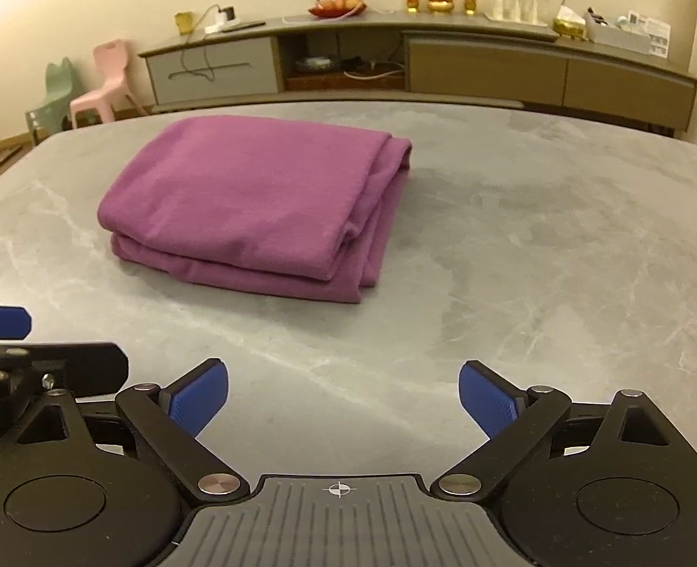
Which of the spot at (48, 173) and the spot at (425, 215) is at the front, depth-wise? The spot at (425, 215).
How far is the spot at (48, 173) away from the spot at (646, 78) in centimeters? 183.3 cm.
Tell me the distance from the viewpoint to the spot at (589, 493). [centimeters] 5.2 cm.
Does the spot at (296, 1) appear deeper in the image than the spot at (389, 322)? Yep.
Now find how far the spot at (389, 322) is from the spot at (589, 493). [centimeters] 21.5 cm.
